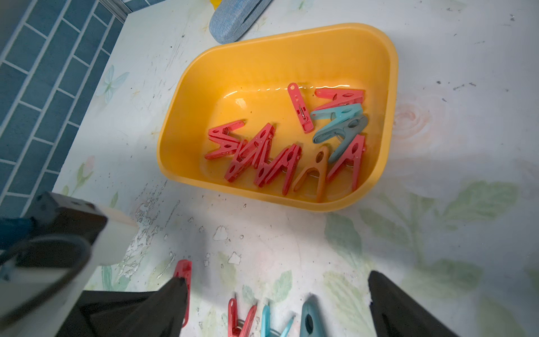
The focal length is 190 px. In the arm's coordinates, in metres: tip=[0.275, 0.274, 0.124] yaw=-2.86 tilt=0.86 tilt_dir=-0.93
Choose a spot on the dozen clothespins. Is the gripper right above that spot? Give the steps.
Dozen clothespins: pixel (280, 158)
Spot straight below the gripper: (315, 262)
Offset right in the image ≈ -0.032 m
Offset up in the image ≈ 0.108 m
Image right, in the arm's axes = (cos(yaw), sin(yaw)) = (cos(-2.86), sin(-2.86)) = (-0.961, -0.278)
Image up, in the arm's axes = (-sin(yaw), cos(yaw)) = (0.278, -0.961)
Move = offset right × image right + offset up × image up = -0.032 × (-0.961, -0.278) + 0.108 × (0.278, -0.961) = (0.061, -0.095) m
Goal = tip + move = (0.275, 0.274) + (0.061, -0.095) = (0.336, 0.179) m
Distance to move = √(0.061² + (-0.095)²) = 0.113 m
Lined up (within 0.02 m)? 0.113 ≥ 0.02, so no
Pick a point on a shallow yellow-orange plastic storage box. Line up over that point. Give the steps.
Shallow yellow-orange plastic storage box: pixel (262, 55)
Spot straight below the gripper: (315, 262)
Offset right in the image ≈ -0.037 m
Offset up in the image ≈ 0.216 m
Image right, in the arm's axes = (cos(yaw), sin(yaw)) = (cos(-2.86), sin(-2.86)) = (-0.961, -0.278)
Image up, in the arm's axes = (-sin(yaw), cos(yaw)) = (0.278, -0.961)
Move = offset right × image right + offset up × image up = -0.037 × (-0.961, -0.278) + 0.216 × (0.278, -0.961) = (0.096, -0.197) m
Goal = tip + move = (0.275, 0.274) + (0.096, -0.197) = (0.371, 0.077) m
Distance to move = √(0.096² + (-0.197)²) = 0.219 m
Lined up already (within 0.02 m)? 0.219 ≥ 0.02, so no
